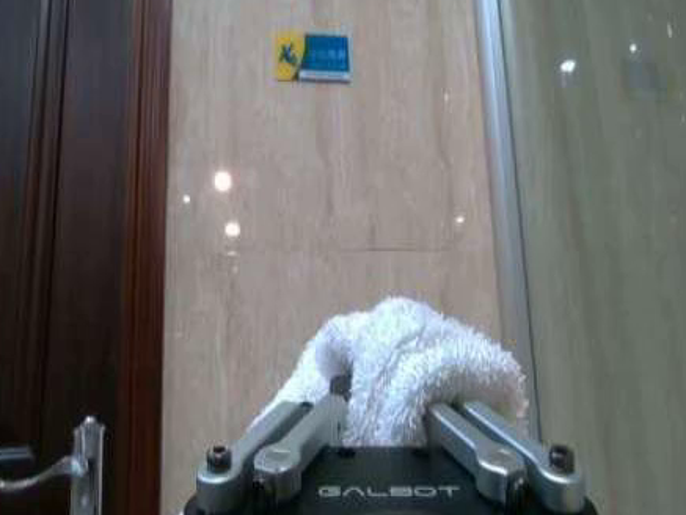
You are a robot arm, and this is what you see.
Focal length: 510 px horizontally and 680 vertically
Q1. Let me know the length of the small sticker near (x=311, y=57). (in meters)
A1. Estimated 0.110 meters.

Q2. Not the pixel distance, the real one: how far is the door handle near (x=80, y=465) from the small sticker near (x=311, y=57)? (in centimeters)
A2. About 54.6 centimeters apart.

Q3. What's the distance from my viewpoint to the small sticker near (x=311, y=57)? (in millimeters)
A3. Maybe 766 millimeters.

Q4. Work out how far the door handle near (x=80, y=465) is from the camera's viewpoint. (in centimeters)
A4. The door handle near (x=80, y=465) sits about 71.0 centimeters away.

